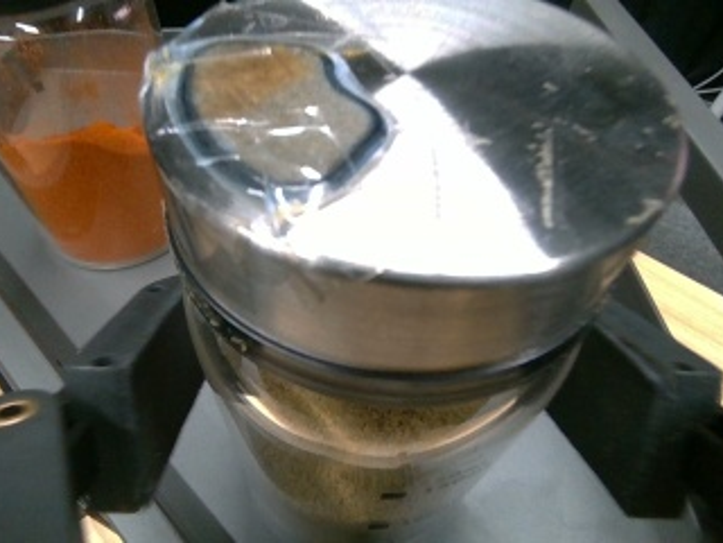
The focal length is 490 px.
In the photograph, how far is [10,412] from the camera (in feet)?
0.195

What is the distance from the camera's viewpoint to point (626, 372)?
76 millimetres

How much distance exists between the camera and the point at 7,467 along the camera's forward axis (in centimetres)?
5.1

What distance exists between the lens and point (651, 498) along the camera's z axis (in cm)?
7.5

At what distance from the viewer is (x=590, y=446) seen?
0.083 metres

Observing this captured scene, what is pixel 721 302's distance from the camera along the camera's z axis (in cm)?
36.2

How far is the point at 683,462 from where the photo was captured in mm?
73

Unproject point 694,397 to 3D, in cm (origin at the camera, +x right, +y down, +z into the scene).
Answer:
(4.6, 1.7, 7.1)

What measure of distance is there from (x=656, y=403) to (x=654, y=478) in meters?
0.012

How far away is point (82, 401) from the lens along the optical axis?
6.5 centimetres

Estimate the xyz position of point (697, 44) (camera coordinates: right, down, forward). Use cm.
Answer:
(119.4, -81.3, 184.7)

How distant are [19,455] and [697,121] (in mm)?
201

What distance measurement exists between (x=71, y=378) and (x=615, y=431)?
81 mm

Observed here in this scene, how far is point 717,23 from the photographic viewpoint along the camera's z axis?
1777 millimetres

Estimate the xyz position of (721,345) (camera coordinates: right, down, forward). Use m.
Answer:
(0.233, 0.048, 0.337)
